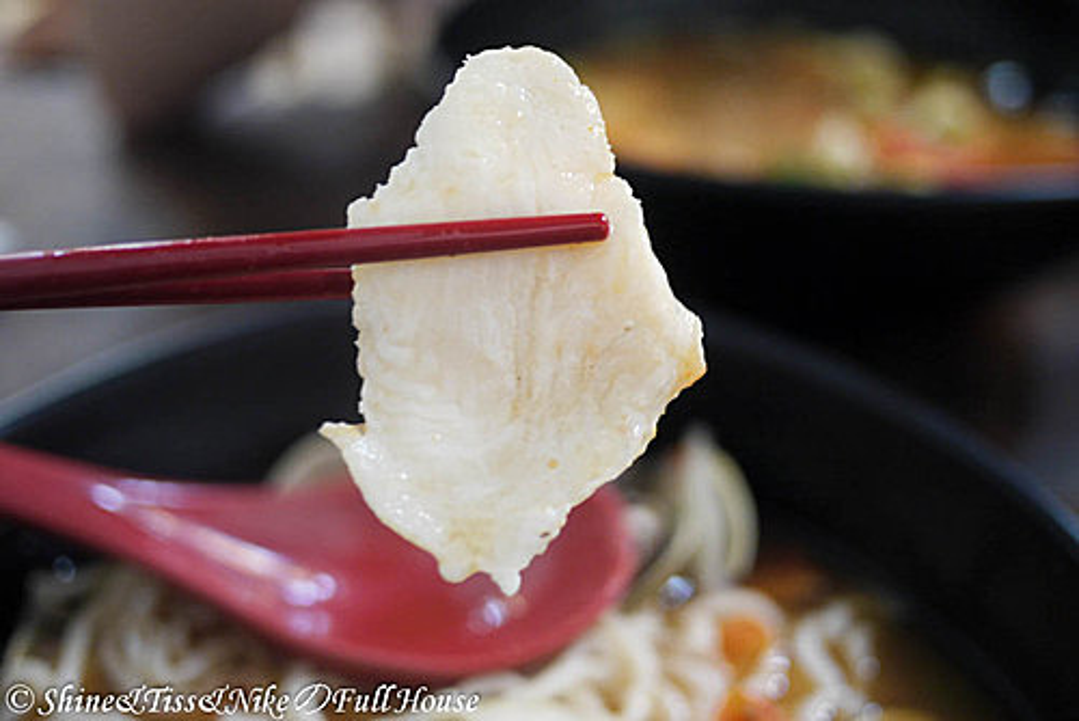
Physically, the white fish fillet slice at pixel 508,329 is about 6.6 cm in length.
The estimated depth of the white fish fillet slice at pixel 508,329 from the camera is 21.1 cm.
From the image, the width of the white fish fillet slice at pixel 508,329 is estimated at 4.4 cm.
